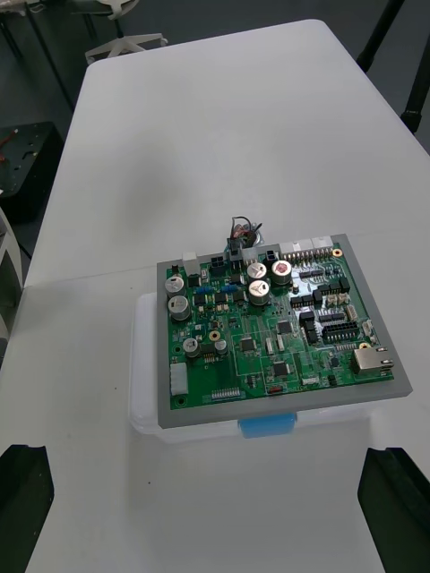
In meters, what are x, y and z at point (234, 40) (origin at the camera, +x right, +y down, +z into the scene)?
(0.071, -0.728, 1.026)

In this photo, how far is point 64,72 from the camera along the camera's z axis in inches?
113.63

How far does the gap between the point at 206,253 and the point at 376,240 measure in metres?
0.253

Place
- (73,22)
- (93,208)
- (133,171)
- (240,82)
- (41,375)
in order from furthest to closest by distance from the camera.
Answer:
(73,22), (240,82), (133,171), (93,208), (41,375)

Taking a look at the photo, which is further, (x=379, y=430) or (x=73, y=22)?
(x=73, y=22)

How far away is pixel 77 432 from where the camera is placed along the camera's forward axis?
1.341ft

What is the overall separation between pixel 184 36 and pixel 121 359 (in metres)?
3.388

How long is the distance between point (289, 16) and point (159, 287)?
351.3 centimetres

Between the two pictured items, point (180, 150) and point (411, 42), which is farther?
point (411, 42)

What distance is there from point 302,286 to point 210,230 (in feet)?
0.934

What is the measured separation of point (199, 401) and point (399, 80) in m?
2.633

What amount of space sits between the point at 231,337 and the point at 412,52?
2.945 m

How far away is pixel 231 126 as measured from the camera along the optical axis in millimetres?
755

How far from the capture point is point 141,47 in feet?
9.504

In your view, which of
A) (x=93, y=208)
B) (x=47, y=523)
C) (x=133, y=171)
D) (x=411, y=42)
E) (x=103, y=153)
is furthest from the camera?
(x=411, y=42)

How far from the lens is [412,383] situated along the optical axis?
1.279ft

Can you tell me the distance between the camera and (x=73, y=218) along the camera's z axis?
646 mm

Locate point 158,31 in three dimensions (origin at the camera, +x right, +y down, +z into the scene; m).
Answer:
(-0.466, -2.302, 3.129)

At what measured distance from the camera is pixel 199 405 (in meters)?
0.273

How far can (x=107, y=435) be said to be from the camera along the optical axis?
40.5cm

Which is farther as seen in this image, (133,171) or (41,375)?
(133,171)

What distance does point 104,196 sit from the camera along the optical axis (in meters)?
0.671

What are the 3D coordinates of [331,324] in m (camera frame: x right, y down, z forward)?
(0.102, 0.031, 0.296)
